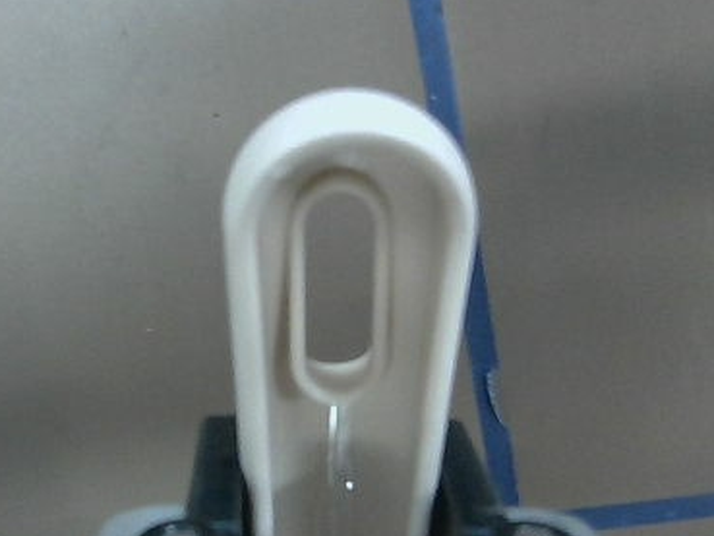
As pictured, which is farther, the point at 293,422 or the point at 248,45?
the point at 248,45

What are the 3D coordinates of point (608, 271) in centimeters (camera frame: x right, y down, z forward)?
(8.4, 0.1, 31.0)

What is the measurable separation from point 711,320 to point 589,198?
59mm

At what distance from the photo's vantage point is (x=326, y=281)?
313 millimetres

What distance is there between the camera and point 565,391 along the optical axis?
320 millimetres

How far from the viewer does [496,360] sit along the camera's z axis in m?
0.318

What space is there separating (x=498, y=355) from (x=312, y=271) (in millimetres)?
71

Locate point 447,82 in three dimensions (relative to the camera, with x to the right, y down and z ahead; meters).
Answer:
(0.029, -0.061, 0.296)

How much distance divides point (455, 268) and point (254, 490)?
4.5 cm

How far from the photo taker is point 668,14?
29.0 cm

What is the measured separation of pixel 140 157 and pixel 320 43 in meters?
0.073

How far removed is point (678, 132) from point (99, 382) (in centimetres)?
21.7

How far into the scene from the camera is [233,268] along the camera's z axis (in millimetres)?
119

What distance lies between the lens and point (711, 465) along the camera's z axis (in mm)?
326

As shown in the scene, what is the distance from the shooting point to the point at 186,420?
1.073 feet

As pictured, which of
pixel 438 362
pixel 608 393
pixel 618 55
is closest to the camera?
pixel 438 362

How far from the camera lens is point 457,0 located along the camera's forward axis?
0.950 ft

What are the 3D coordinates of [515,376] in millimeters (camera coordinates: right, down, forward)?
(55, 38, 319)

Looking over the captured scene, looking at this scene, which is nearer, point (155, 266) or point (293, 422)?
point (293, 422)

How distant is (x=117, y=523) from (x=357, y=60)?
20.9 cm

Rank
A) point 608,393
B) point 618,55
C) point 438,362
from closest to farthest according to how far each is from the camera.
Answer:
point 438,362, point 618,55, point 608,393

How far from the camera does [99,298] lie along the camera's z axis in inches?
12.47

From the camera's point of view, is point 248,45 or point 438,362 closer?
point 438,362
